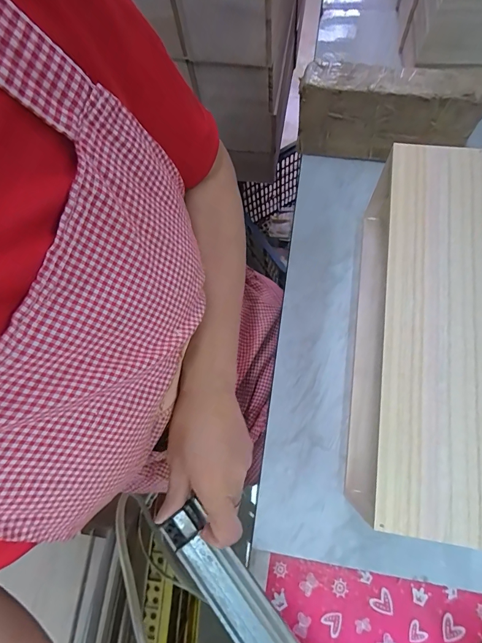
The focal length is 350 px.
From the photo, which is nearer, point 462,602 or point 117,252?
point 117,252

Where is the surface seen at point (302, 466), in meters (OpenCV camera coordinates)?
(0.066, 0.157, 0.371)

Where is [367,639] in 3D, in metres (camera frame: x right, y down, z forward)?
(0.122, 0.306, 0.329)

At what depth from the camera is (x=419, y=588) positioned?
13.31 inches

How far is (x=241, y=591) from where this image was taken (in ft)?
0.992

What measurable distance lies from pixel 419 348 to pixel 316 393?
0.150 meters

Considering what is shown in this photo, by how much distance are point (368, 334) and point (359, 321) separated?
20 mm

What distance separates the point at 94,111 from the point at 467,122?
1.349ft

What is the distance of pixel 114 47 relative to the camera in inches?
7.70

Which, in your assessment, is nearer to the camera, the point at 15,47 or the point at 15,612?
the point at 15,47

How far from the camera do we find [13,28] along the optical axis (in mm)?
149

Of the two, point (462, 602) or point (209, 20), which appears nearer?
point (462, 602)

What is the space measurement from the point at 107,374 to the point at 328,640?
34.6 centimetres

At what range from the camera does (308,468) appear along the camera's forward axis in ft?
1.213

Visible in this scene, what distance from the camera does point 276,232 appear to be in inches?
48.57

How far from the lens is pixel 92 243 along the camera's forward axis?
188mm

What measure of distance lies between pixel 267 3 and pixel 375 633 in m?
0.709

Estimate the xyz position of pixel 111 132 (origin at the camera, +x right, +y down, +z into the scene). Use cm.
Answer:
(-6.9, -10.2, 18.9)

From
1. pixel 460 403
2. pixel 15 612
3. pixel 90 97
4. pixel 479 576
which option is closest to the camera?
pixel 90 97

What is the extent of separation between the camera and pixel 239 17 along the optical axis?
0.440 m

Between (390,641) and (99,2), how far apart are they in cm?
54.2

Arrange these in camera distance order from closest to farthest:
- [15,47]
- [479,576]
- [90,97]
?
[15,47]
[90,97]
[479,576]

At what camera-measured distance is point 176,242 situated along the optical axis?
9.15 inches
